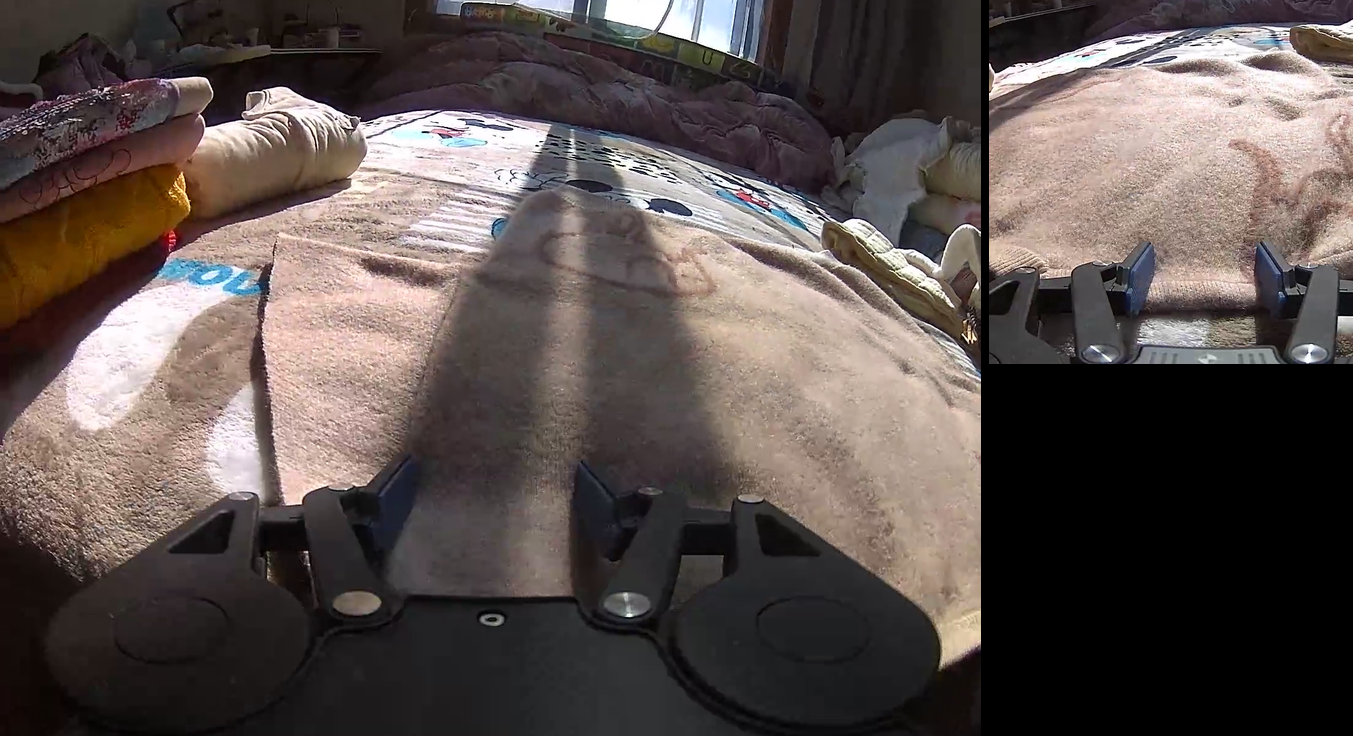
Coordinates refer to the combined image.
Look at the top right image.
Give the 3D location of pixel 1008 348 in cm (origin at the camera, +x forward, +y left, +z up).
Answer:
(5.7, 3.1, -3.1)

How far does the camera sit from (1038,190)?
20.9 cm

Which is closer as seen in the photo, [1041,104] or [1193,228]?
[1193,228]

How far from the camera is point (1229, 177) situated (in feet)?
0.63

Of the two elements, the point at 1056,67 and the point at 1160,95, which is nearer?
the point at 1160,95

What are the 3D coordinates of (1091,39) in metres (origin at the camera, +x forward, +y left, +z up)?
(1.759, 0.436, 0.746)

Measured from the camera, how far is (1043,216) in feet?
0.61

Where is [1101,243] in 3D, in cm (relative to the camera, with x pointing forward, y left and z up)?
(15.0, 3.0, -2.6)

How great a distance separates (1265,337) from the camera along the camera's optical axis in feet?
0.34

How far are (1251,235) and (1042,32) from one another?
224.3cm

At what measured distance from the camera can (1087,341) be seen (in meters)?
0.07

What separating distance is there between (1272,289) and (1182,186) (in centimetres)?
10.0

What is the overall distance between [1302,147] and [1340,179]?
41mm

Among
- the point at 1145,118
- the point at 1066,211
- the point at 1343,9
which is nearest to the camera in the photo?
the point at 1066,211

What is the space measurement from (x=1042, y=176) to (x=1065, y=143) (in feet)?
0.16

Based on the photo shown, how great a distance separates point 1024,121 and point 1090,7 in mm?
1905

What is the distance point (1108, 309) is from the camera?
0.252ft

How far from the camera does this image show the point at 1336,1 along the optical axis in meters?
1.24

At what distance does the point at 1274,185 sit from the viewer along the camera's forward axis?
0.18 meters

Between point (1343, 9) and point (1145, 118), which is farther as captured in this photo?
point (1343, 9)

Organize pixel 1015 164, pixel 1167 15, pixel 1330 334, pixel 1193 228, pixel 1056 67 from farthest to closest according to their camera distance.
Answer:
pixel 1167 15 → pixel 1056 67 → pixel 1015 164 → pixel 1193 228 → pixel 1330 334

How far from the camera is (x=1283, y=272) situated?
3.82 inches

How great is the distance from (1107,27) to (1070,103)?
5.046ft
